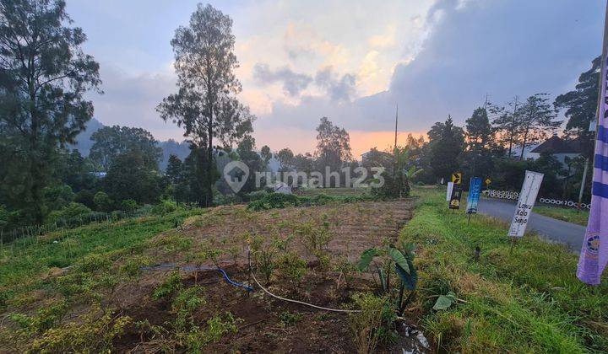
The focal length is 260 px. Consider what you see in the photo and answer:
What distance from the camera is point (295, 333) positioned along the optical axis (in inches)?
114

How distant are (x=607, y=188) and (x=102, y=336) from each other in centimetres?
626

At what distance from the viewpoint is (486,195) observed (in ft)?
76.4

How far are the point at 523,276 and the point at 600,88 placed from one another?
9.95 ft

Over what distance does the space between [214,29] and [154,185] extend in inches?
562

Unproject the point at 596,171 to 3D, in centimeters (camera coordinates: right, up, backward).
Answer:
(407, 8, -358)

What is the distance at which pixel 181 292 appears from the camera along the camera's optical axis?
3.44m

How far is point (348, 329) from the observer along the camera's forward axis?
9.59ft

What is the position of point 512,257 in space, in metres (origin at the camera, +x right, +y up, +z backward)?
(4.12, -1.59, -5.08)

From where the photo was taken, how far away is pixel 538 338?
2498 mm

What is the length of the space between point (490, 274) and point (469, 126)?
1164 inches

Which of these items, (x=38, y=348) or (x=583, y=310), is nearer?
(x=38, y=348)

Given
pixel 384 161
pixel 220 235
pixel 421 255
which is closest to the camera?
pixel 421 255

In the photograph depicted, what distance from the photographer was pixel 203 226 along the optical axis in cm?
1019

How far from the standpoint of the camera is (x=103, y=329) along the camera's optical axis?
2344 millimetres

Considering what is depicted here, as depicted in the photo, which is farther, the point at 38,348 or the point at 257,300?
the point at 257,300

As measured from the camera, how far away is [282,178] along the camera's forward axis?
4228 cm

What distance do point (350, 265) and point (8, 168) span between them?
15.3 meters

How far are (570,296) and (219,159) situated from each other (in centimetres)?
4244

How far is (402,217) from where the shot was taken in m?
10.9

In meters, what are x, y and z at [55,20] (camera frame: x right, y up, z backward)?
(-12.14, 7.65, -12.55)

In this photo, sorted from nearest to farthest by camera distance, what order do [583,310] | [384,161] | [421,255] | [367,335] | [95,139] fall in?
[367,335] → [583,310] → [421,255] → [384,161] → [95,139]

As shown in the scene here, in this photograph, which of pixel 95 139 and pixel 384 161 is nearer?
pixel 384 161
